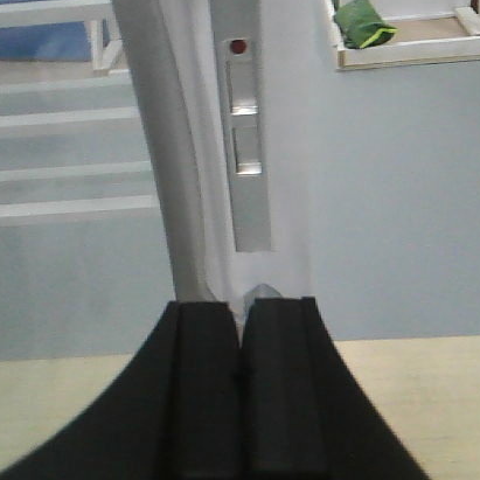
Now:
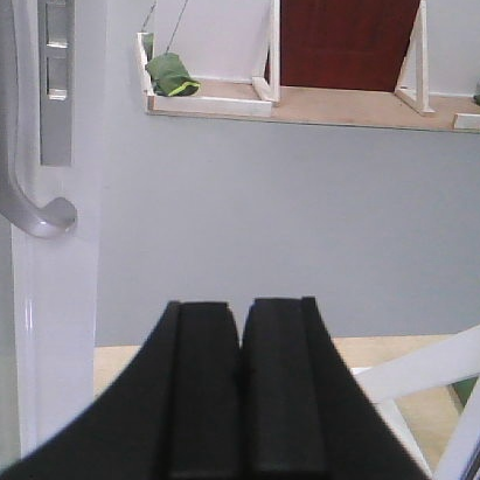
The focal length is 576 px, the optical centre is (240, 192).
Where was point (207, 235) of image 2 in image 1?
[418, 207]
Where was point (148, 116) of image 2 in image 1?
[340, 73]
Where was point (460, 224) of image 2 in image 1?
out of view
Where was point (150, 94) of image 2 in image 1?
[340, 48]
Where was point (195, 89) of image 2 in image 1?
[391, 35]
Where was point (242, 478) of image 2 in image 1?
on the gripper
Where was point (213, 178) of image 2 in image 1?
[419, 137]
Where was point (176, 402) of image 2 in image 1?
on the gripper
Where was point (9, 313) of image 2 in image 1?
hidden
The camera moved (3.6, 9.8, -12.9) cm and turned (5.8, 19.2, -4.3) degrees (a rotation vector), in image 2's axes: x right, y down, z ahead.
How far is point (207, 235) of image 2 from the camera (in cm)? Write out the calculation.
In image 1: (418, 207)
Lens distortion: small
Without the rotation = (418, 207) rotated by (-5.8, -19.2, 4.3) degrees = (217, 270)
Shift in y = 270 - 235 = 35 px
Pixels from centre = 270 - 192 = 78 px
Depth = (focal length · move down - pixels from centre · move ahead) / shift = (576 · 9.8 - 78 · (-12.9)) / 35 = (5644.8 - (-1006.2)) / 35 = 6651 / 35 = 190.0 cm
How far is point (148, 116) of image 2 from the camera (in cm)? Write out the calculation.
In image 1: (340, 73)
Lens distortion: small
Without the rotation = (340, 73) rotated by (-5.8, -19.2, 4.3) degrees = (151, 134)
Shift in y = 134 - 116 = 18 px
Pixels from centre = 134 - 192 = -58 px
Depth = (focal length · move down - pixels from centre · move ahead) / shift = (576 · 9.8 - (-58) · (-12.9)) / 18 = (5644.8 - 748.2) / 18 = 4896.6 / 18 = 272.0 cm
